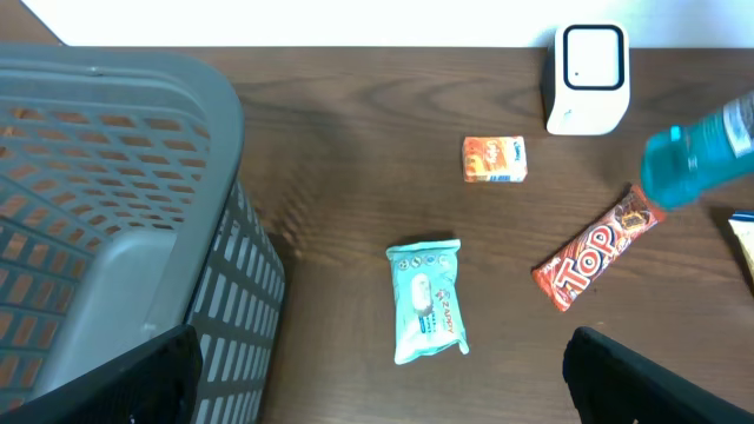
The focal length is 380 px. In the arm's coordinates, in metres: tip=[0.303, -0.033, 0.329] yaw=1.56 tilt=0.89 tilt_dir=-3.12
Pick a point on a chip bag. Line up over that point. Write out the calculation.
Chip bag: at (430, 330)
Where the gripper would land: (387, 380)
Offset right in the picture ≈ 0.043 m
Offset up in the picture ≈ 0.047 m
Picture right, in the arm's axes = (cos(yaw), sin(yaw)) = (cos(1.56), sin(1.56)) = (0.011, 1.000)
Picture up, in the arm's axes = (-sin(yaw), cos(yaw)) = (-1.000, 0.011)
Move = offset right × picture right + offset up × picture up = 0.043 × (0.011, 1.000) + 0.047 × (-1.000, 0.011) = (-0.047, 0.044) m
Goal = tip + move = (0.303, -0.033) + (-0.047, 0.044) = (0.256, 0.011) m
Length of the move = √((-0.047)² + 0.044²) = 0.064 m
Already lined up (within 0.02 m)? 0.064 ≥ 0.02, so no
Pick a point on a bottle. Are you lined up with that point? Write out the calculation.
Bottle: at (698, 154)
Where the gripper would land: (387, 380)
Offset right in the picture ≈ 0.254 m
Offset up in the picture ≈ 0.167 m
Picture right, in the arm's axes = (cos(yaw), sin(yaw)) = (cos(1.56), sin(1.56)) = (0.011, 1.000)
Picture up, in the arm's axes = (-sin(yaw), cos(yaw)) = (-1.000, 0.011)
Move = offset right × picture right + offset up × picture up = 0.254 × (0.011, 1.000) + 0.167 × (-1.000, 0.011) = (-0.164, 0.256) m
Goal = tip + move = (0.303, -0.033) + (-0.164, 0.256) = (0.139, 0.223) m
Length of the move = √((-0.164)² + 0.256²) = 0.304 m
Lined up (within 0.02 m)? 0.304 ≥ 0.02, so no
